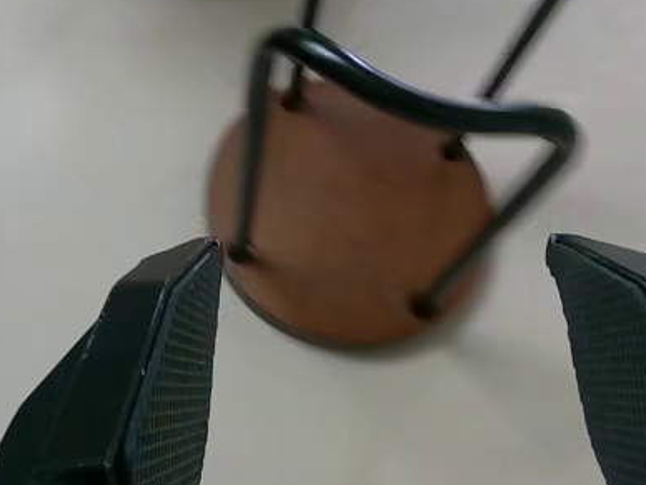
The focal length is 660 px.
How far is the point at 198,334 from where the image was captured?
0.283 feet

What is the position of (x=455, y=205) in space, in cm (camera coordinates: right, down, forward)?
(5.0, -1.4, 24.9)

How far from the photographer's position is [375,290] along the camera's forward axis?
0.754 feet

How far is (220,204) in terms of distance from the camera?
0.762 feet

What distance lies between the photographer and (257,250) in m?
0.227

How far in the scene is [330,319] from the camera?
224mm

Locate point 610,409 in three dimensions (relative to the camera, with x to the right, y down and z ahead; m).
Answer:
(0.036, 0.021, 0.085)

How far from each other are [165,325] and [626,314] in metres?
0.054

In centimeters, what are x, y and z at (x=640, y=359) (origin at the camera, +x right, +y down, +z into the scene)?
(3.6, 1.3, 7.7)

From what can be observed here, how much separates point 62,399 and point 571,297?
72 millimetres

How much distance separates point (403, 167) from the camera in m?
0.251

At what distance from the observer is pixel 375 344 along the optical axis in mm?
224

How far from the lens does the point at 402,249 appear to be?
0.238 m

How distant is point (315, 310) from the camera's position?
224 millimetres

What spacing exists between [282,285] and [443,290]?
0.054 metres

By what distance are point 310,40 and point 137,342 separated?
0.069m

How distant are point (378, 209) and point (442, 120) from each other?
0.127m
